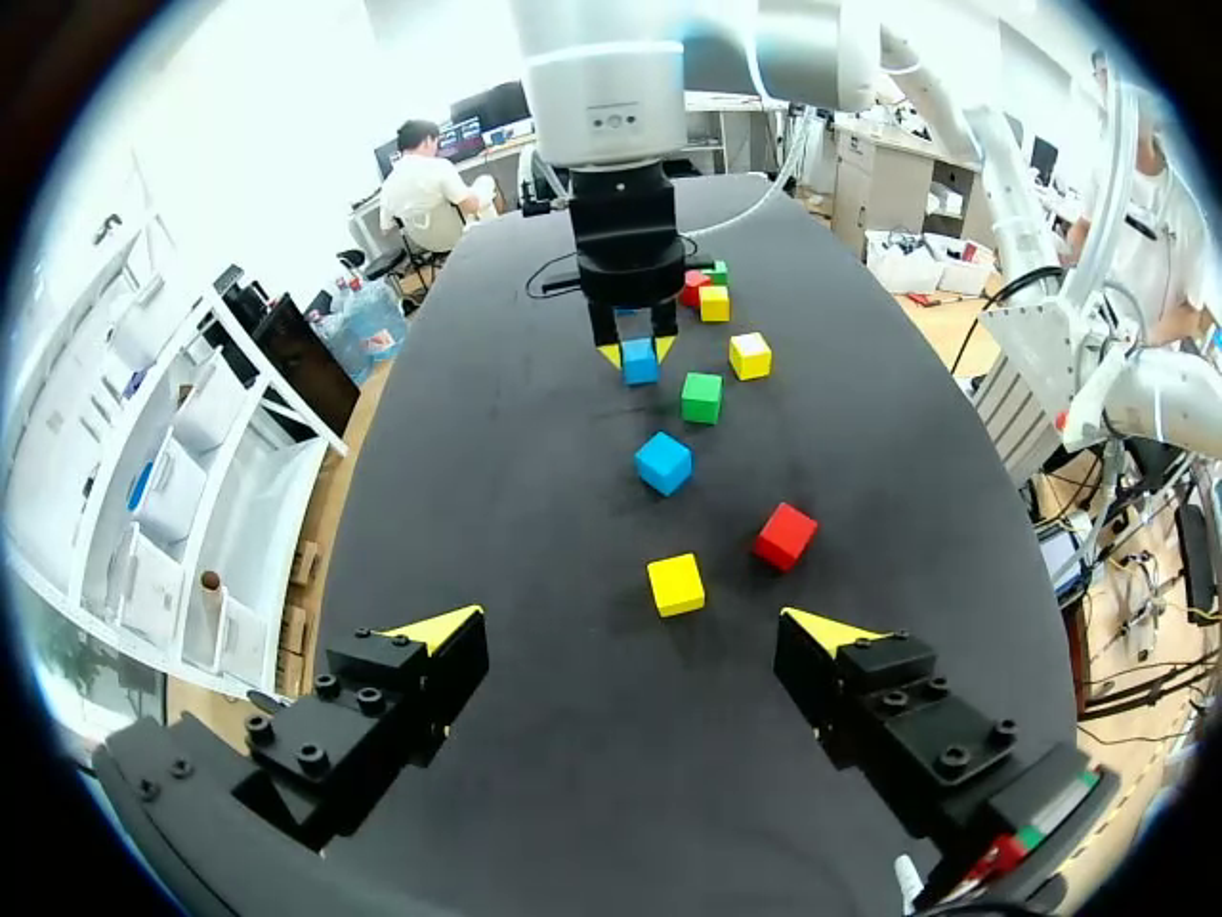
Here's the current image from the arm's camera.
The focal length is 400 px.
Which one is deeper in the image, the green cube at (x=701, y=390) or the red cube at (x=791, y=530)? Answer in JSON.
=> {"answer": "green cube"}
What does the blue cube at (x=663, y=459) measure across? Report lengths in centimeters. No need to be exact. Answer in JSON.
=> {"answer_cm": 4}
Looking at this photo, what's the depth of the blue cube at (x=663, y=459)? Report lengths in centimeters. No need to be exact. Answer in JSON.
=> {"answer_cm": 29}
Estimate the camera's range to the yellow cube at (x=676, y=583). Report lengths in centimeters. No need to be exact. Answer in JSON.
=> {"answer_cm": 24}
